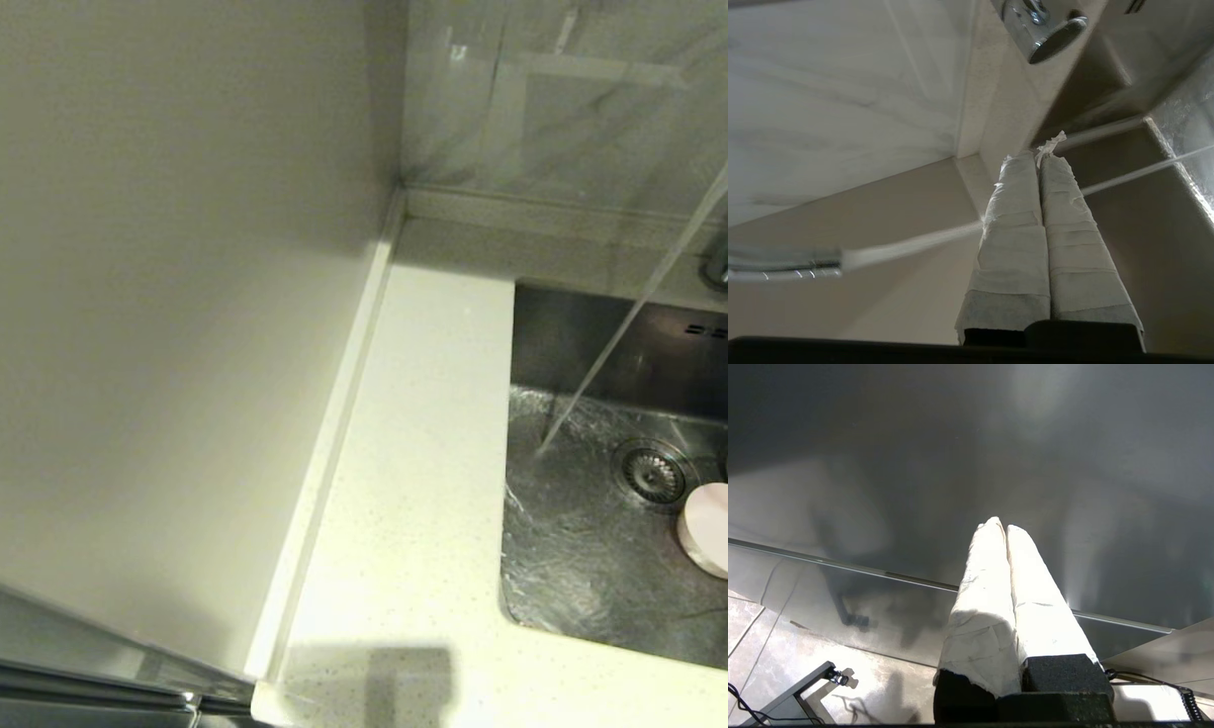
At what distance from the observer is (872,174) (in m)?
0.544

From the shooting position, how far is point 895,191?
57.5 centimetres

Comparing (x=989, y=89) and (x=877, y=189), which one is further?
(x=877, y=189)

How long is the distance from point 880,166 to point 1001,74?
257 mm

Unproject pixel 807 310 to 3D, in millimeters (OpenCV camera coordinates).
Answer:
(-237, 189, 498)

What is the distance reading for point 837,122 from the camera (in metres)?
0.387

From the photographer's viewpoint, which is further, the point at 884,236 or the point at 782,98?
the point at 884,236

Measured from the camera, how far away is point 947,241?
1.845 ft

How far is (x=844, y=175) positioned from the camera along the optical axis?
0.515 meters

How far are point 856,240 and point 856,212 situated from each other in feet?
0.146

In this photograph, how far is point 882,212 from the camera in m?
0.560

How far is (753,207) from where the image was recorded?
49.9cm

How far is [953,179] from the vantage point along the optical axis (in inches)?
23.50

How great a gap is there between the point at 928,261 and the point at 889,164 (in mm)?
171

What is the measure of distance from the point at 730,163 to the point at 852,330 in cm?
27.8

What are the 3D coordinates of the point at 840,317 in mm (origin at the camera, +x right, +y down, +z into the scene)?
(-191, 200, 499)

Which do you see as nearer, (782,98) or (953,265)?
(782,98)

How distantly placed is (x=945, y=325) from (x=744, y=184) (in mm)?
336

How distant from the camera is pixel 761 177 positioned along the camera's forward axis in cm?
43.0

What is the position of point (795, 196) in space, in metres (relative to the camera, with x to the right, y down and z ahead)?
(-0.261, 0.021, 0.515)

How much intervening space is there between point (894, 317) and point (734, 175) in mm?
286
